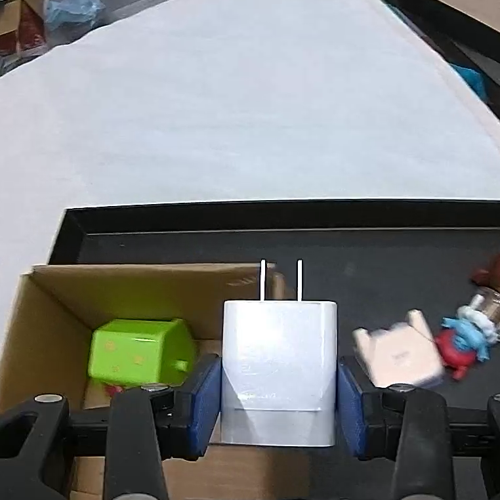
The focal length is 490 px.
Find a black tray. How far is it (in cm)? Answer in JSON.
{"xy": [377, 257], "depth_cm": 34.7}
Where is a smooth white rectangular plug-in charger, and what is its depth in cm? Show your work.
Position in the image: (279, 346)
Opposite edges: (222, 351), (336, 353)
Size in the image = sqrt((336 - 222)**2 + (353 - 351)**2) = 114 px
Physical size ~ 3.1 cm
Distance = focal length * physical size / size in the image = 490 * 3.1 / 114 = 13.3 cm
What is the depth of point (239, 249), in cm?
36.5
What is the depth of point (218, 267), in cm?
24.6
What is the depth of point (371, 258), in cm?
34.8
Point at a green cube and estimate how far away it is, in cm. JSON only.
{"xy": [133, 352], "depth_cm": 27.0}
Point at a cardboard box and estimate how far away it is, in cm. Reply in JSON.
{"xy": [60, 302], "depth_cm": 28.6}
